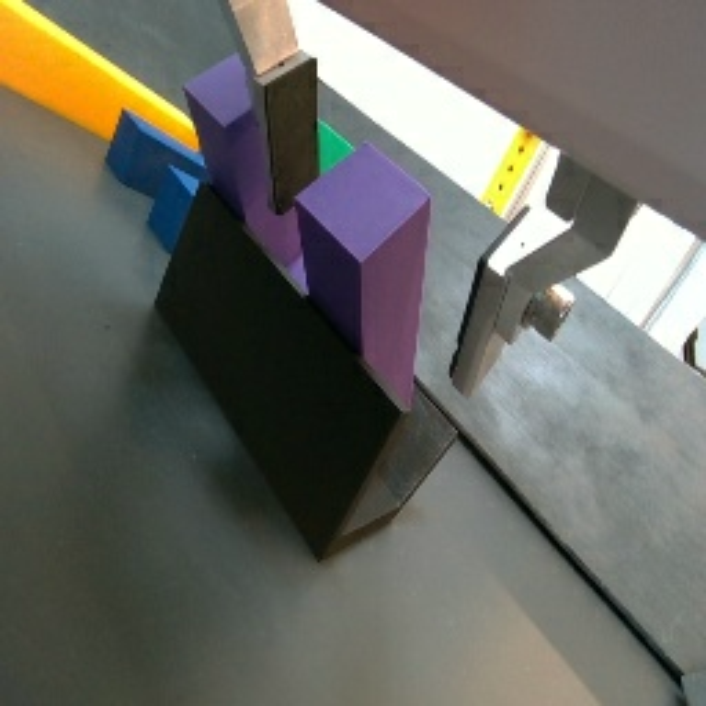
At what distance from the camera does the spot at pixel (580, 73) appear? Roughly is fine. 61 mm.
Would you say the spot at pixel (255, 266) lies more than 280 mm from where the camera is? No.
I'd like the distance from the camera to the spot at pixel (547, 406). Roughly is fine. 365 mm.
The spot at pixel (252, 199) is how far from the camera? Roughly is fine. 174 mm.
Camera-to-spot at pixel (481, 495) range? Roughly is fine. 296 mm.
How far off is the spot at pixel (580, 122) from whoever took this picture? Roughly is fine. 64 mm.
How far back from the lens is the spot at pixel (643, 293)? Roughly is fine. 457 mm.
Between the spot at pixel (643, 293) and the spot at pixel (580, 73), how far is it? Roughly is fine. 489 mm.
